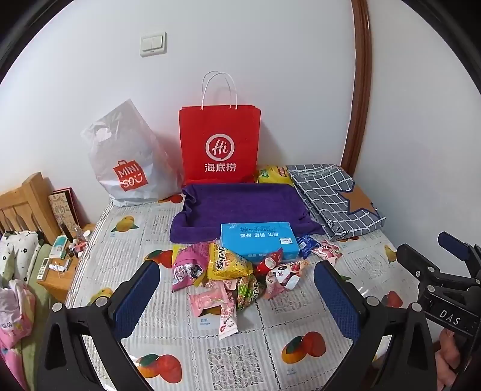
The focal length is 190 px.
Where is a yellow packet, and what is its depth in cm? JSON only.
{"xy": [226, 265], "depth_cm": 30.1}
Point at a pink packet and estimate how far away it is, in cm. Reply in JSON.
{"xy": [209, 299], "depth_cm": 27.8}
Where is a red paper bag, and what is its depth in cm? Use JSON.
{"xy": [219, 137], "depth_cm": 49.8}
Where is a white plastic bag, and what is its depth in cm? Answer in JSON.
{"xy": [129, 162], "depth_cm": 43.4}
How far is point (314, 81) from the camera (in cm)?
52.7
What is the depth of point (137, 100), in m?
0.474
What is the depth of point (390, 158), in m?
0.497
